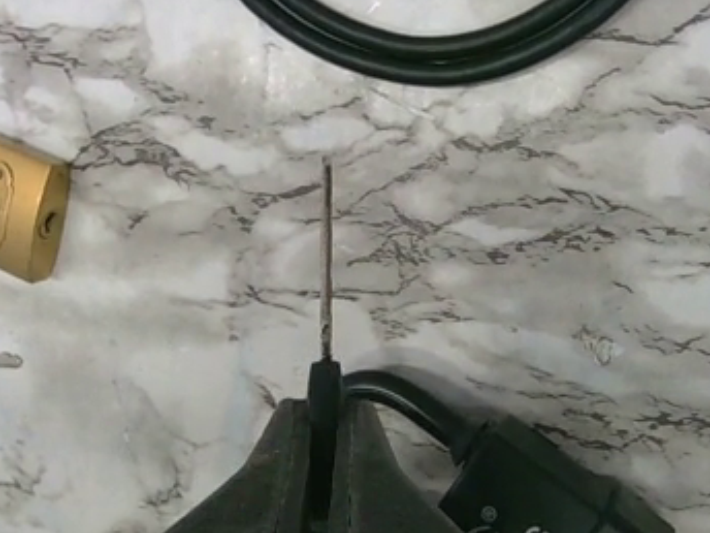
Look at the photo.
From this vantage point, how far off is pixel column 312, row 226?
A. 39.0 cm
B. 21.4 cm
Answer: B.
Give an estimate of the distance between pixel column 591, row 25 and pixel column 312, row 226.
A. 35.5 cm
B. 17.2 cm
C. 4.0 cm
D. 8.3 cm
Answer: D.
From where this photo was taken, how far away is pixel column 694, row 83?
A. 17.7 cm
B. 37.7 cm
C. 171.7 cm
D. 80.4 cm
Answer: A.
